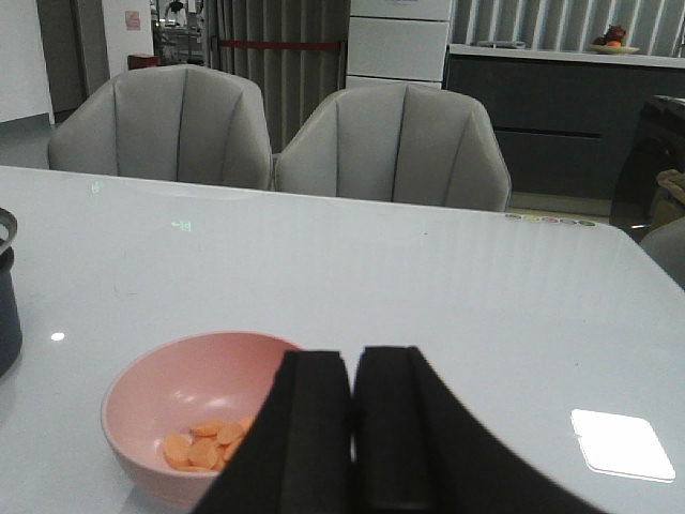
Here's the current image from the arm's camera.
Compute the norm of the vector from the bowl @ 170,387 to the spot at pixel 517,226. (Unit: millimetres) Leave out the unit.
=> 607
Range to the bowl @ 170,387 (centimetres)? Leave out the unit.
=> 36.1
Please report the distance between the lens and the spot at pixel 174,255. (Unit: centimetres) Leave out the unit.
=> 65.0
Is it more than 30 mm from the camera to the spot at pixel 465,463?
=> Yes
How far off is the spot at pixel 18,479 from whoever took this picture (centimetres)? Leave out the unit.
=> 32.5
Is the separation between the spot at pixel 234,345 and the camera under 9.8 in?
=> No
